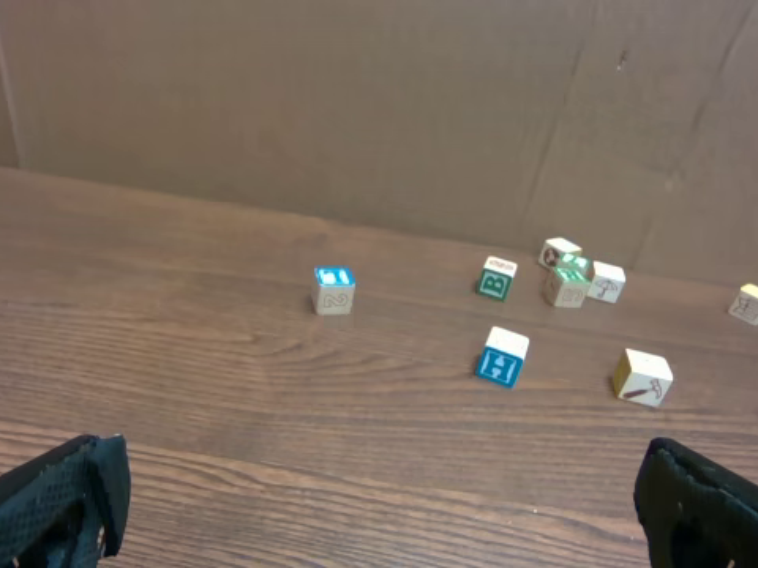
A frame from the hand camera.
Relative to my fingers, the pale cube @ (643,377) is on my right.
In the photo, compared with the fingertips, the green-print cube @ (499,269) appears higher.
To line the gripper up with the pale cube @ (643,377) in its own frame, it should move 21.3 centimeters right and 16.1 centimeters down.
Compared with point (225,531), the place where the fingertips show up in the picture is higher.
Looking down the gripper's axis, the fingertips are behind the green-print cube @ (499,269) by 39.1 centimeters.
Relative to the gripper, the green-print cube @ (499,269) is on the right.
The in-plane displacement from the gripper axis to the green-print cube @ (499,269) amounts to 13.4 centimeters right and 13.6 centimeters down.
